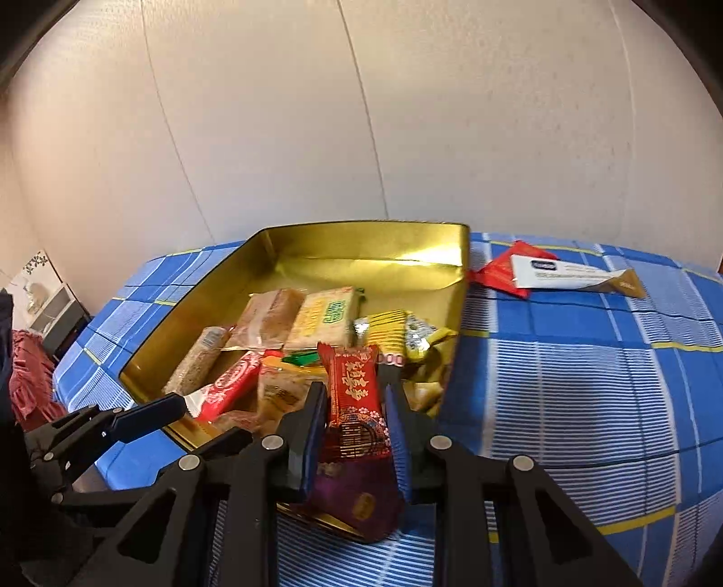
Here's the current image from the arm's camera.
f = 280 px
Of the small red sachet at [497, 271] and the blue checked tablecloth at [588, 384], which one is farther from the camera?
small red sachet
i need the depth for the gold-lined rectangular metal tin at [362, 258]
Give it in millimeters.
335
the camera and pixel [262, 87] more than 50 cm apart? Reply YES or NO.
NO
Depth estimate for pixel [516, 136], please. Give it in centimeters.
26.2
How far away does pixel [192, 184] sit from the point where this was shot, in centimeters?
45.9
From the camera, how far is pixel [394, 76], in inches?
10.1
